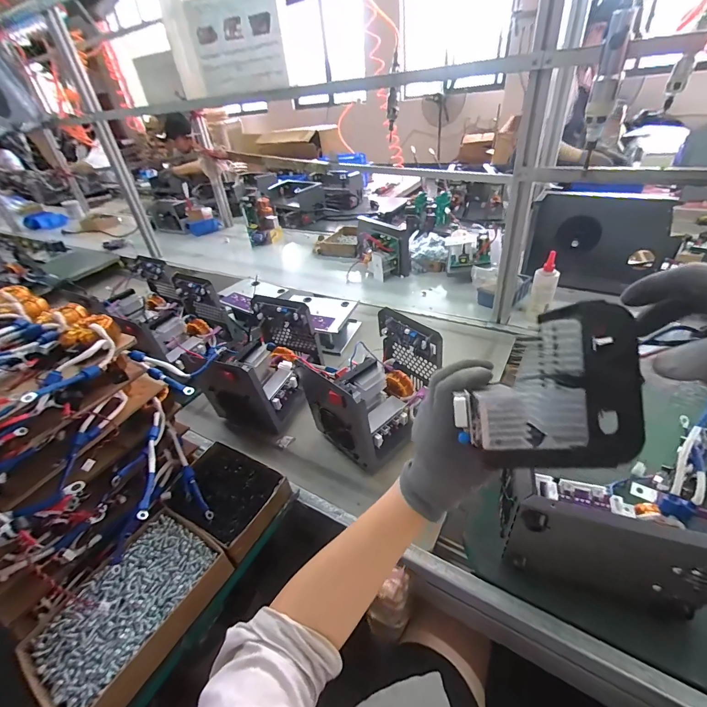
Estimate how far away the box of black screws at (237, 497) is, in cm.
58.5
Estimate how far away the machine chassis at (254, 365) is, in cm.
74.4
